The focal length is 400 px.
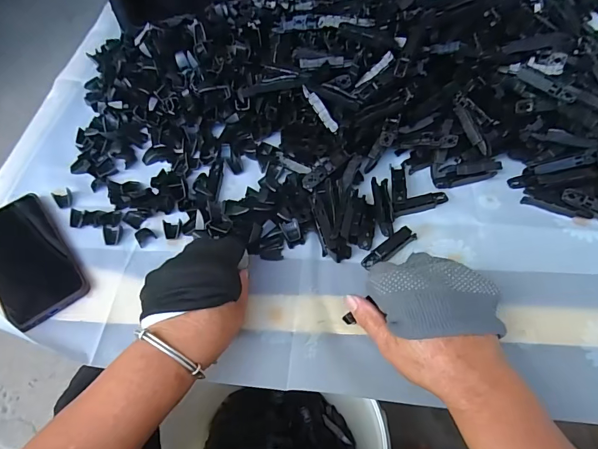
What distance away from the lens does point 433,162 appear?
17.61 inches

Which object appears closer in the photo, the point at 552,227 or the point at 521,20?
the point at 552,227

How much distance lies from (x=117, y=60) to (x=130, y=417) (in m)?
0.493

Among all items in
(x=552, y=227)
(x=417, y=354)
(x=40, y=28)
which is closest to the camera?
(x=417, y=354)

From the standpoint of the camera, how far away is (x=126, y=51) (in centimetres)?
57.3

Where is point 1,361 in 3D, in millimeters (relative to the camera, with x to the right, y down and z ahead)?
(-630, 291, 800)

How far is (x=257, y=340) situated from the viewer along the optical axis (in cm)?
34.7

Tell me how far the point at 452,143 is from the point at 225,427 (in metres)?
0.553

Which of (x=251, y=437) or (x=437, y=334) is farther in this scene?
(x=251, y=437)

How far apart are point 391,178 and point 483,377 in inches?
9.15

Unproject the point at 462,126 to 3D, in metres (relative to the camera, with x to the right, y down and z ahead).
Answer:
(0.178, -0.105, 0.449)

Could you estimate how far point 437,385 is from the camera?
0.921 feet

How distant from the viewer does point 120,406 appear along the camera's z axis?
0.257 meters

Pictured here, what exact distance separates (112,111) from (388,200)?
0.380 m

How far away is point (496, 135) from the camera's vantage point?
45.1cm

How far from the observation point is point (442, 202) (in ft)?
1.411

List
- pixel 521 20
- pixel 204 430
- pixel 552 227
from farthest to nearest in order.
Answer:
pixel 204 430 → pixel 521 20 → pixel 552 227

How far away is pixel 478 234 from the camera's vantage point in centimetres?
40.0

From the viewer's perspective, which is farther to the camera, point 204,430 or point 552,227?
point 204,430

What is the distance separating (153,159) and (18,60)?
1306 millimetres

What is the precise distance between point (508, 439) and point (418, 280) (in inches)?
4.77

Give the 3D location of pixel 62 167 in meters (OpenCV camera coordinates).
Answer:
(-0.298, -0.070, 0.498)

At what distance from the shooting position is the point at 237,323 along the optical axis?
0.334 meters
